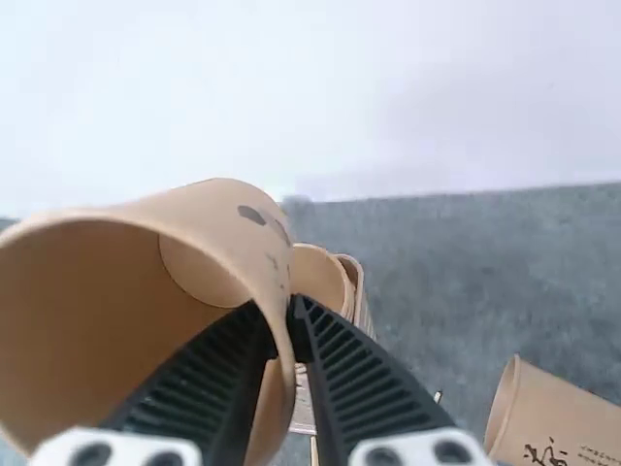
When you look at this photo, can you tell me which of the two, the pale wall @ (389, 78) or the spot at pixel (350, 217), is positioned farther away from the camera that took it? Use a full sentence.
Ranking the pale wall @ (389, 78) and the spot at pixel (350, 217) by depth, the farther comes out as the spot at pixel (350, 217).
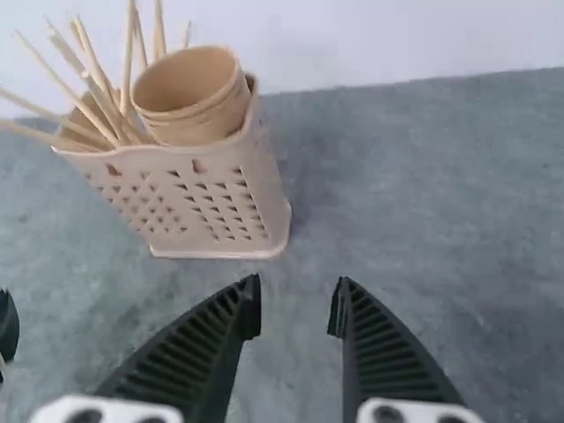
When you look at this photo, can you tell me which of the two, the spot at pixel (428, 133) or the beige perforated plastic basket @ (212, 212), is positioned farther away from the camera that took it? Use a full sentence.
Ranking the spot at pixel (428, 133) and the beige perforated plastic basket @ (212, 212) by depth, the farther comes out as the spot at pixel (428, 133).
